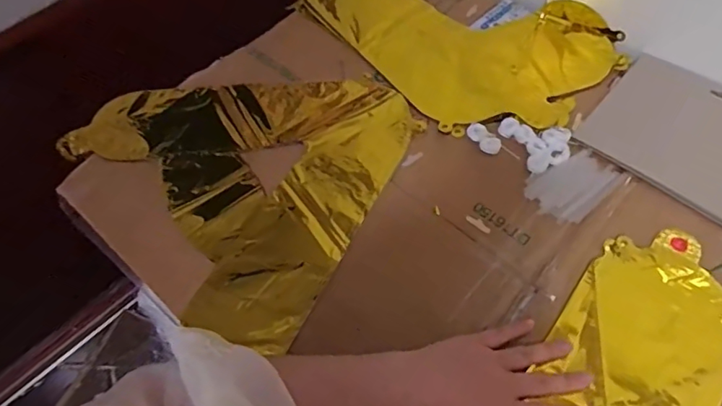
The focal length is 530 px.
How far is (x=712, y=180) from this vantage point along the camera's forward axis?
2.048ft

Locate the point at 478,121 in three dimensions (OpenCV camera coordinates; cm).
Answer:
(13.4, -9.4, 60.1)

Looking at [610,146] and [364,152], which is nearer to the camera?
[364,152]

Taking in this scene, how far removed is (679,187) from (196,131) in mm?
596

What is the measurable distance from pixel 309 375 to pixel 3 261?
409mm

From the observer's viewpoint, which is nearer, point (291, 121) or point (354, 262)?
point (354, 262)

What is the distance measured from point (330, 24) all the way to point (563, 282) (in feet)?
1.50

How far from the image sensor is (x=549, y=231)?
0.52 metres

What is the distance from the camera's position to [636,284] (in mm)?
482

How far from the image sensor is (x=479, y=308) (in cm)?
48.6

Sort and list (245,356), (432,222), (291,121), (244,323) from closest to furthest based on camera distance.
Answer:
(245,356) → (244,323) → (432,222) → (291,121)

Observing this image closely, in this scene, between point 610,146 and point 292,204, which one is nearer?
point 292,204

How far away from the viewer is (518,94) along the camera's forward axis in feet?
2.08

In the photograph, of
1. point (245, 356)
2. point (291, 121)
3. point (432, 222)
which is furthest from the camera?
point (291, 121)

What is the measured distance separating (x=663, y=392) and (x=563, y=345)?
0.273 feet

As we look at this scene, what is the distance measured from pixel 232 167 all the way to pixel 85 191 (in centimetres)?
18.1

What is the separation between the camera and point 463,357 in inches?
17.40

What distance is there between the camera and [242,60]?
695 millimetres

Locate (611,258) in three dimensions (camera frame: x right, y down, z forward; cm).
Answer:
(23.6, 5.3, 49.7)

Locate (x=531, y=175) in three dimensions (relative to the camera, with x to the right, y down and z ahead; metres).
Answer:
(0.179, -0.029, 0.556)

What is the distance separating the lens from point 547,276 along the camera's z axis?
0.50 m

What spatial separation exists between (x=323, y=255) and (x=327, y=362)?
11.6 centimetres

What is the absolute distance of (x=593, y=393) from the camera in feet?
1.44
